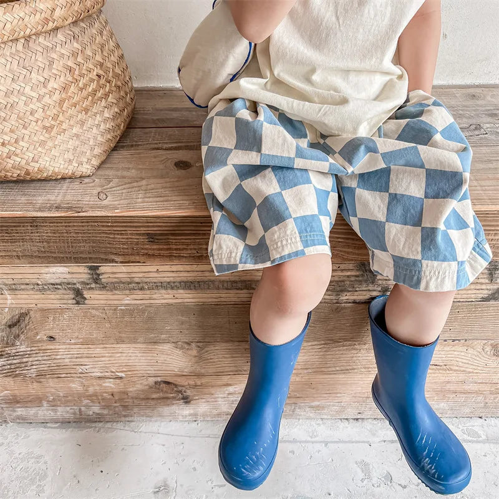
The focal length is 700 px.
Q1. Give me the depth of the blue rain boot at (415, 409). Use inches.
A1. 27.6 in.

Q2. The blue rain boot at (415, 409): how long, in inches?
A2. 8.1 in.

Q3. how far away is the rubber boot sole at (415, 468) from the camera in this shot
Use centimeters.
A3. 70.0 cm.

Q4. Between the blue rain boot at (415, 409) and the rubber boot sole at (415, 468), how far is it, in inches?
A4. 2.3 in.

